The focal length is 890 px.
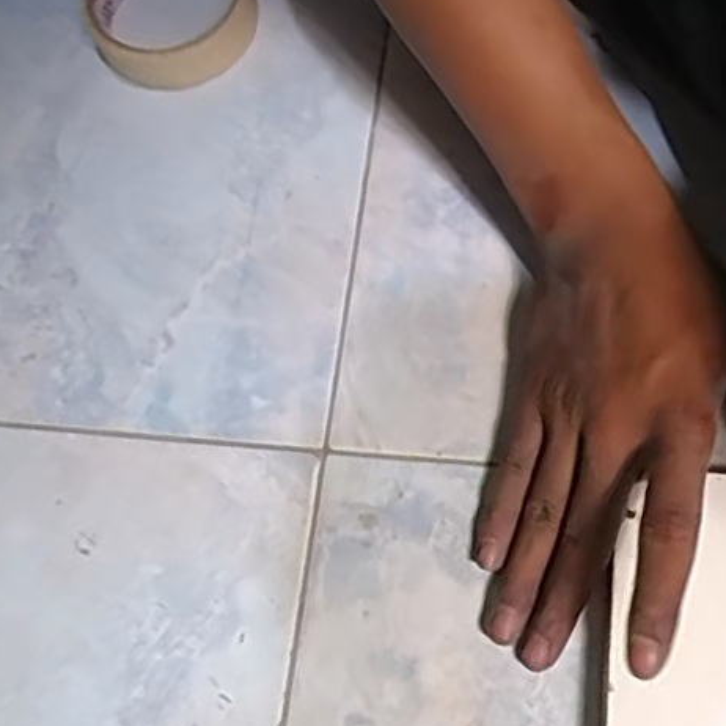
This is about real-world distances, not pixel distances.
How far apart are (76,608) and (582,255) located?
0.851 ft

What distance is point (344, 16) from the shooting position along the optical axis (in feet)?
1.568

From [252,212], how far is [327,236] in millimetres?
40

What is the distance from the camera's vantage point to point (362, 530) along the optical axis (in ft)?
1.268

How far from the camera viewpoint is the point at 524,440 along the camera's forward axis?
14.64 inches

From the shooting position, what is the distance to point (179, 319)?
0.429 metres

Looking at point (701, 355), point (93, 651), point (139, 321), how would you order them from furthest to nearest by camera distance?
point (139, 321), point (93, 651), point (701, 355)

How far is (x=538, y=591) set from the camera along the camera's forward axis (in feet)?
1.170

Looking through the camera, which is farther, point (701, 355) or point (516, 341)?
point (516, 341)

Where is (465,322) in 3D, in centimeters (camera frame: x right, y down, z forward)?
(4.9, -1.9, 40.9)

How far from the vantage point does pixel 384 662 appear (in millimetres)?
367

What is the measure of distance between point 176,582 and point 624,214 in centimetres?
24.2

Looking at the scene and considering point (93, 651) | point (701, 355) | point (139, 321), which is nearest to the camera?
point (701, 355)

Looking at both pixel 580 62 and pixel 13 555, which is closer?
pixel 580 62

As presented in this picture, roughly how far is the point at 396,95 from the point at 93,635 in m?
0.293

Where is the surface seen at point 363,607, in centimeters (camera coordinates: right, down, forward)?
(0.1, 10.1, 37.5)

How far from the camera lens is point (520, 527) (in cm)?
36.4

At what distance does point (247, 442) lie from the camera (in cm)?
40.6

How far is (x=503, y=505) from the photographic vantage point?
0.368m

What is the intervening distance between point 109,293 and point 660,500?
0.899ft

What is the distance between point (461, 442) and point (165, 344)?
0.480 feet

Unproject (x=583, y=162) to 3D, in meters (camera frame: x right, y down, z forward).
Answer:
(0.091, -0.082, 0.352)
